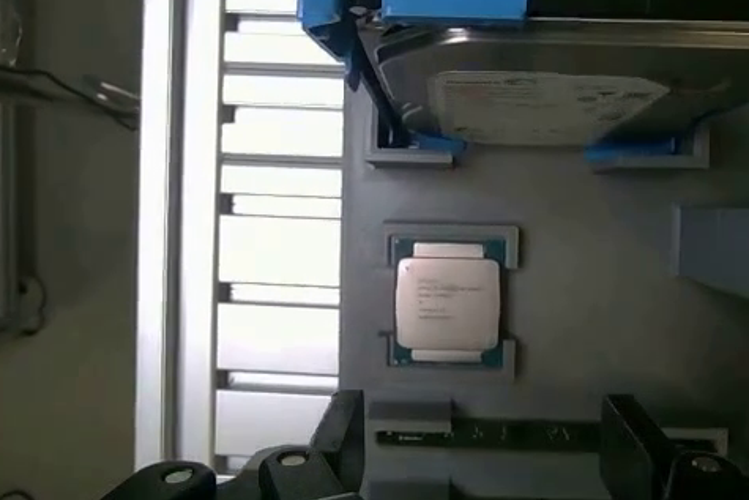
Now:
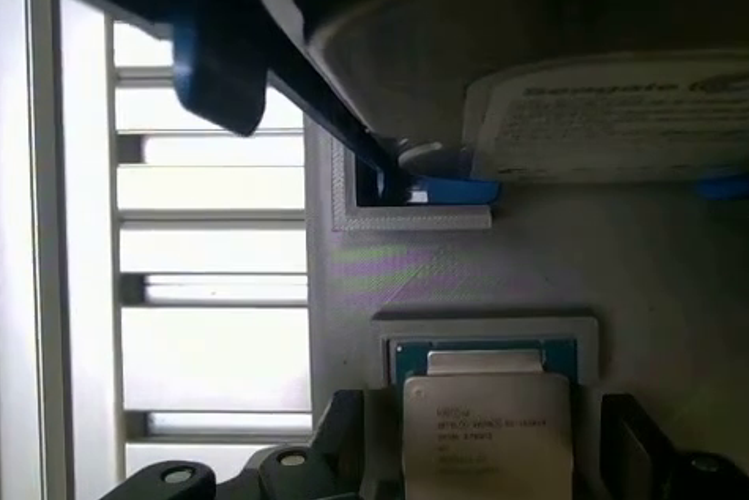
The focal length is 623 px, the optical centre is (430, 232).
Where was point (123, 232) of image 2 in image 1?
[224, 167]
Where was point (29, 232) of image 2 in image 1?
[163, 164]
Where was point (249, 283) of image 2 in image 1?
[303, 202]
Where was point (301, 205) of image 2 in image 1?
[340, 153]
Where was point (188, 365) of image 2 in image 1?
[261, 254]
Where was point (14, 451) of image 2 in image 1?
[146, 305]
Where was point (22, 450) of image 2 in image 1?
[151, 304]
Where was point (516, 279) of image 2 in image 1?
[471, 204]
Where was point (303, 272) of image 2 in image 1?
[339, 196]
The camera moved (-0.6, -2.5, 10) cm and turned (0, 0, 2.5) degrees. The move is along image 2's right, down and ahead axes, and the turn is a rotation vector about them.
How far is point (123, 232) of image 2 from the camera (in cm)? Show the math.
Match in image 1: (224, 167)
Lens distortion: small
With the camera's turn undone = (224, 167) rotated by (0, 0, -2.5) degrees = (221, 176)
Shift in x = 221 − 123 = 98 px
Pixels from centre = 221 − 430 = -209 px
Depth = (focal length × move right − pixels from centre × move ahead) / shift = (623 × (-0.6) − (-209) × 10) / 98 = (-373.8 − (-2090)) / 98 = 1716.2 / 98 = 17.5 cm
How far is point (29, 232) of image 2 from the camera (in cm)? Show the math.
Match in image 1: (163, 164)
Lens distortion: small
With the camera's turn undone = (163, 164) rotated by (0, 0, -2.5) degrees = (160, 176)
Shift in x = 160 − 29 = 131 px
Pixels from centre = 160 − 430 = -270 px
Depth = (focal length × move right − pixels from centre × move ahead) / shift = (623 × (-0.6) − (-270) × 10) / 131 = (-373.8 − (-2700)) / 131 = 2326.2 / 131 = 17.8 cm
